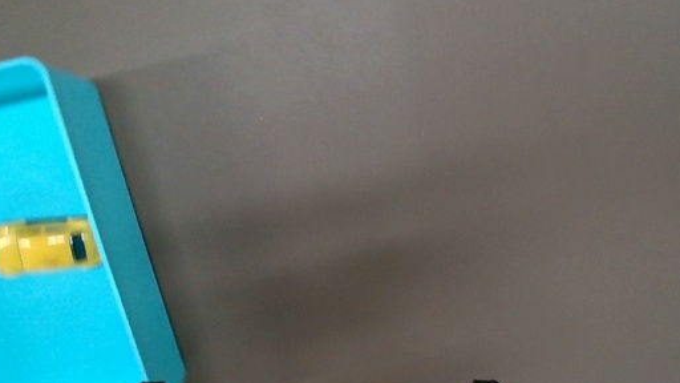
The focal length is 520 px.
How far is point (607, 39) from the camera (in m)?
0.460
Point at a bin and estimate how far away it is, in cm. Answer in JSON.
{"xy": [124, 242], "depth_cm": 42.0}
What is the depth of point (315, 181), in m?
0.474
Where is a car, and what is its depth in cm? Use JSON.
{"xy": [41, 248], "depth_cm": 43.4}
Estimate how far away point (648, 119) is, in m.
0.476
